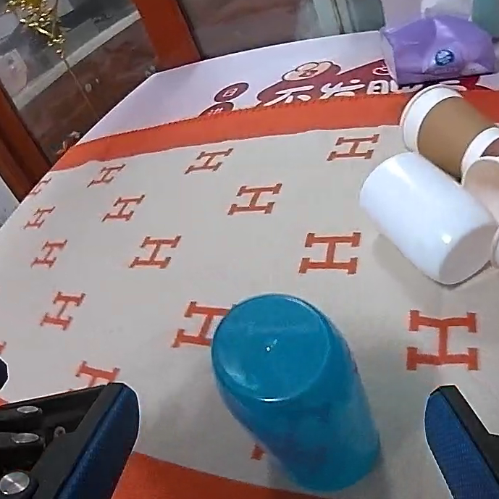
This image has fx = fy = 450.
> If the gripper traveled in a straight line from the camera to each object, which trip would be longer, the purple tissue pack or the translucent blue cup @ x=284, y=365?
the purple tissue pack
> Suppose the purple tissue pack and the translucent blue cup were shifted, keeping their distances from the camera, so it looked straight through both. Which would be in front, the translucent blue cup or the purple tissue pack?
the translucent blue cup
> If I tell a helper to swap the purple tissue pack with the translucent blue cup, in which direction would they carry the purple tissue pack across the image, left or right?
left
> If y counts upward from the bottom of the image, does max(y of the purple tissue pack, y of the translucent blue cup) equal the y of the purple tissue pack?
yes
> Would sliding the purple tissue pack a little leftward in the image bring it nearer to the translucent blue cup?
yes
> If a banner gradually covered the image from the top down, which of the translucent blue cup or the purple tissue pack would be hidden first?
the purple tissue pack
